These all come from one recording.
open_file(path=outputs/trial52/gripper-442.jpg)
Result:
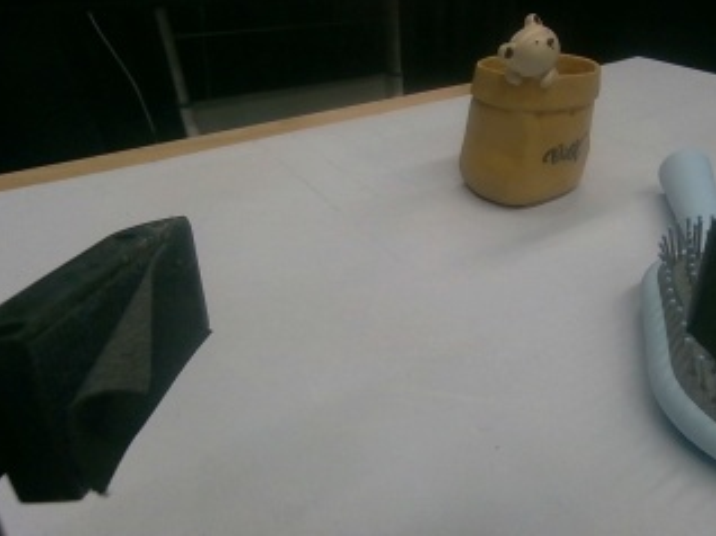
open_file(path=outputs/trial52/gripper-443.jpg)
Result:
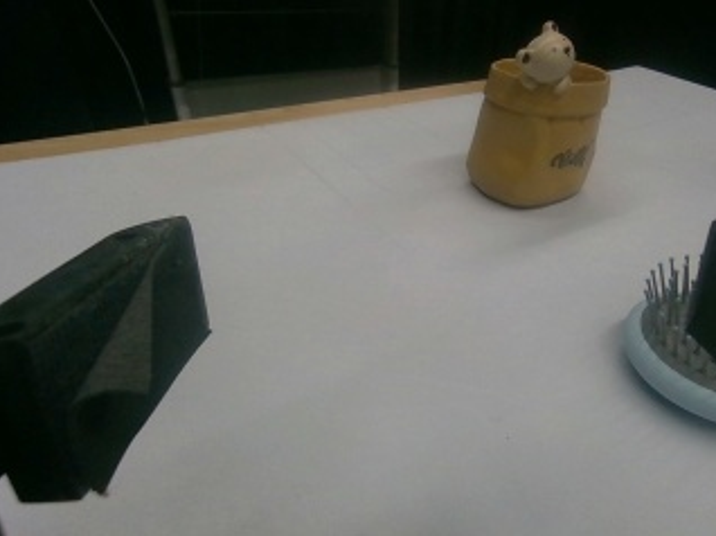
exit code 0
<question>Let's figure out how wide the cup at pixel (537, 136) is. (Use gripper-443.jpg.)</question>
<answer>7.3 cm</answer>
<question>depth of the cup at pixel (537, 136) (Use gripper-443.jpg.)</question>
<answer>28.8 cm</answer>
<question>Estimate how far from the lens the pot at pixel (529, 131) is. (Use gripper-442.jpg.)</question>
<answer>27.9 cm</answer>
